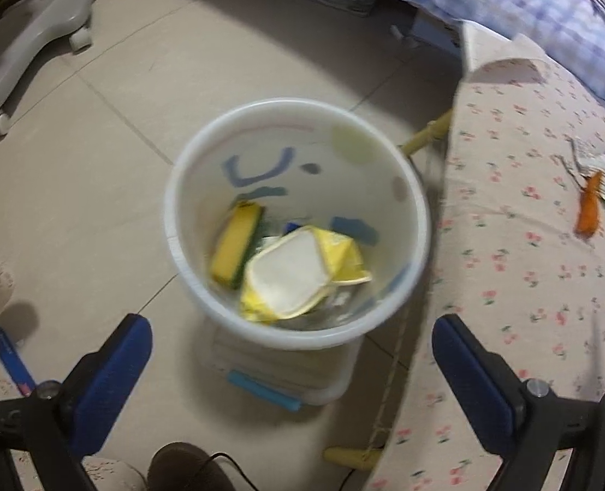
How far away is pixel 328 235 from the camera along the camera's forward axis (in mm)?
285

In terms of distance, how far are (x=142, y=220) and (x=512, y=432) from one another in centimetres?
56.7

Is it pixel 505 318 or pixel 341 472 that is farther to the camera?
pixel 341 472

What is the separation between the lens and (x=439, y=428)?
0.587 ft

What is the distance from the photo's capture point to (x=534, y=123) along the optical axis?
0.277m

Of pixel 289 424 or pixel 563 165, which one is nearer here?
pixel 563 165

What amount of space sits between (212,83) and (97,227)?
14.79 inches

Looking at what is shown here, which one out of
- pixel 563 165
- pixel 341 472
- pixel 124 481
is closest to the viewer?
pixel 563 165

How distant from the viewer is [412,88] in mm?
706

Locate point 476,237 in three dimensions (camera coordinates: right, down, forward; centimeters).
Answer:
(13.0, -0.4, 22.8)

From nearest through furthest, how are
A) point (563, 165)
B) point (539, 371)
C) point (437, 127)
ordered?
1. point (539, 371)
2. point (563, 165)
3. point (437, 127)

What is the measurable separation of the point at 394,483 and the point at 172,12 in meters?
1.042

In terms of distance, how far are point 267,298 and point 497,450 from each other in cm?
24.5

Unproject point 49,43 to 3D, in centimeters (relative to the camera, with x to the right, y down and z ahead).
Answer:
(-72.8, -57.0, 62.9)

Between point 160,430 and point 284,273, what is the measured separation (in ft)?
1.121

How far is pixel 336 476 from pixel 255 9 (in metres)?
1.058

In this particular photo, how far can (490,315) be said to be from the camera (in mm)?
207

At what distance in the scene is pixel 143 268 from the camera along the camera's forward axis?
495 millimetres

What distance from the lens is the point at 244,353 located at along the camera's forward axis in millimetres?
359

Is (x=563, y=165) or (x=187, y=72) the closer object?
(x=563, y=165)

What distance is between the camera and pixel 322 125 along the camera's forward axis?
0.267 metres

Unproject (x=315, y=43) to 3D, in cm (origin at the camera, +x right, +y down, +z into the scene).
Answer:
(3.6, -48.8, 71.4)

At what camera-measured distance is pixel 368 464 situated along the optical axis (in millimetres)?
316
